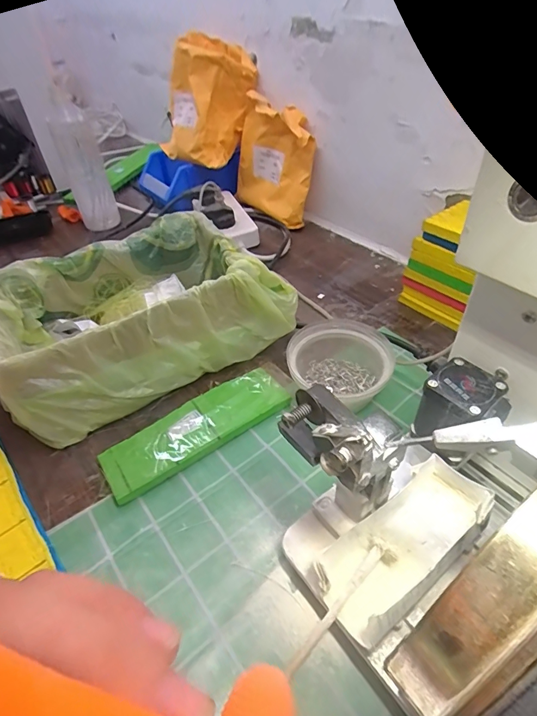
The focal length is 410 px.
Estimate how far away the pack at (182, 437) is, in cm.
38.3
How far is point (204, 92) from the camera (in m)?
0.61
